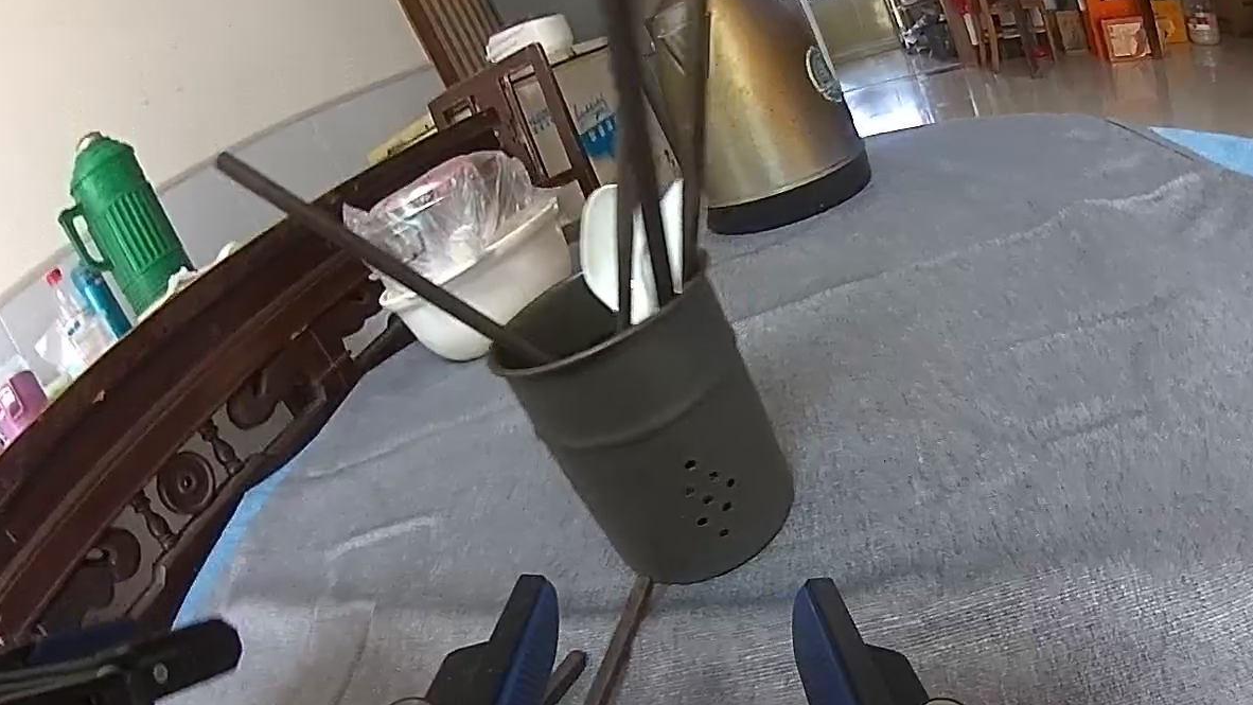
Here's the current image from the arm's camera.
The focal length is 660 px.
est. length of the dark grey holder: 5 in
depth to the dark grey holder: 7 in
